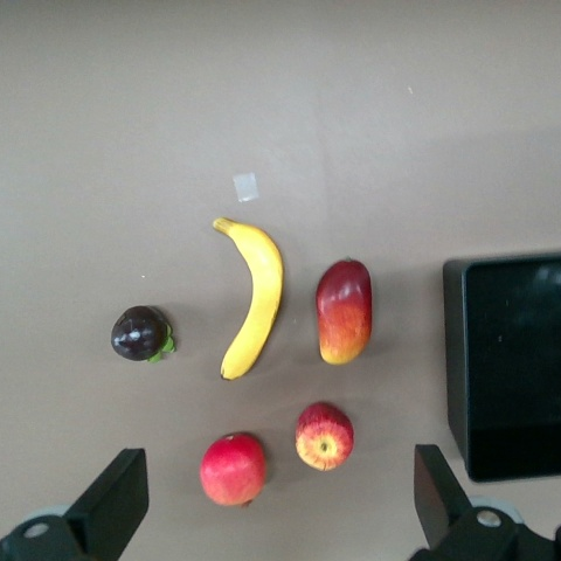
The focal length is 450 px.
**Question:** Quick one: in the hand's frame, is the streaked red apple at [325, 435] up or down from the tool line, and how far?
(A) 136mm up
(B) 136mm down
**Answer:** B

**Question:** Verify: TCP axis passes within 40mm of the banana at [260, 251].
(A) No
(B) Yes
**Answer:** A

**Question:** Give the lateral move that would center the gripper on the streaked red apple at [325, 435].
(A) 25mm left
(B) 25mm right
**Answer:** B

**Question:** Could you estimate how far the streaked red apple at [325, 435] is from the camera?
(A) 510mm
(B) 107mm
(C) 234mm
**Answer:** A

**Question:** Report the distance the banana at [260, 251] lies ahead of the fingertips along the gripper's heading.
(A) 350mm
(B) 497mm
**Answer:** A

